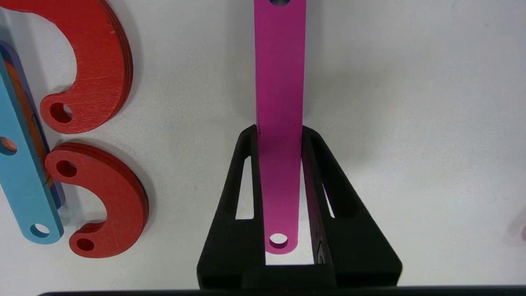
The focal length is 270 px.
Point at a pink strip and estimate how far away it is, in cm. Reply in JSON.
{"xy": [279, 82], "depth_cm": 10.3}
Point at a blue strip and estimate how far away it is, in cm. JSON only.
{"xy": [20, 176], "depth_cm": 12.8}
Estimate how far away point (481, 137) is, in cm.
13.4
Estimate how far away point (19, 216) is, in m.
0.14
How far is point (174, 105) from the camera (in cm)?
12.6
